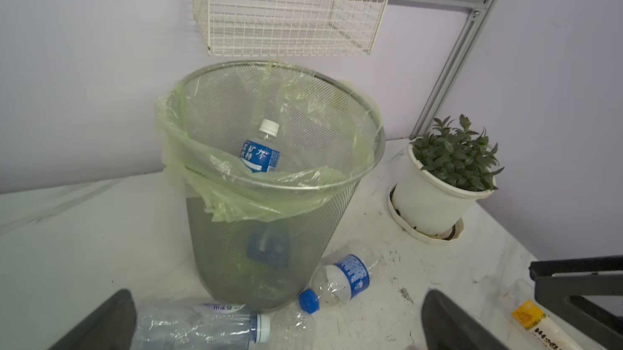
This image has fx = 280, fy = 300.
Input: If depth is the z coordinate along the optical axis, pointing away from the lens, is the depth of the blue-labelled white-capped bottle @ (260, 155) higher than that of the pale green bag liner @ (255, 202)?
Output: yes
Input: After a quarter turn clockwise of the image, which of the white cap @ (264, 329) or the pale green bag liner @ (255, 202) lies closer to the left edge?
Output: the white cap
Input: Suppose the wrist-camera picture is spun 180 degrees. Of the pale green bag liner @ (255, 202) or the white cap @ (264, 329), which ends up closer to the image's bottom?
Output: the pale green bag liner
